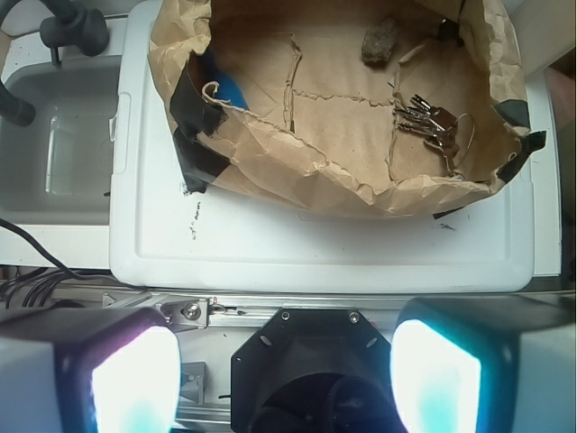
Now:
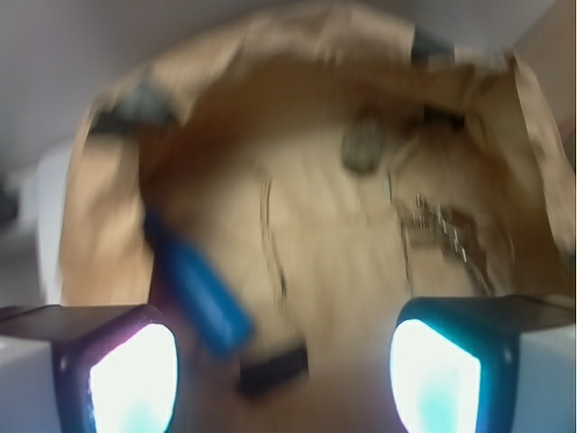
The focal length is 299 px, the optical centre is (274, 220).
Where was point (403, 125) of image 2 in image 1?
[418, 38]
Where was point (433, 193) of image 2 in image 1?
[429, 96]
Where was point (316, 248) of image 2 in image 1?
[323, 114]
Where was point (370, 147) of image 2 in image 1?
[385, 42]
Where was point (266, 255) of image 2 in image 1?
[283, 108]
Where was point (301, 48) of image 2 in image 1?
out of view
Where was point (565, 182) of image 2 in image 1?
[507, 56]
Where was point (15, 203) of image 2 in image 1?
[107, 38]
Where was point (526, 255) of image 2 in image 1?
[486, 145]
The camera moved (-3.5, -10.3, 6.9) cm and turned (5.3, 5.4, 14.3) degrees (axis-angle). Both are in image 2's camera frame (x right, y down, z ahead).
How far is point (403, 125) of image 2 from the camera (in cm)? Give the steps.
Match in image 1: (418, 38)
Lens distortion: too large to triangulate
Depth by eye ~ 24.0 cm
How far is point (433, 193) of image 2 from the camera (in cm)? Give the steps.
Match in image 1: (429, 96)
Lens distortion: too large to triangulate
Depth by eye ~ 23.5 cm
